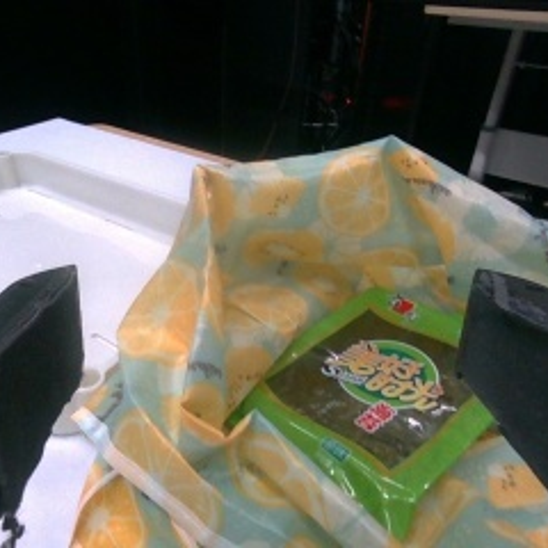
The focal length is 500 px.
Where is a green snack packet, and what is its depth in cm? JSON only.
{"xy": [361, 393], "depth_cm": 24.8}
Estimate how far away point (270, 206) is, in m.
0.26
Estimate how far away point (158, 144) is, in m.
0.69
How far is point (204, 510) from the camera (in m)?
0.16
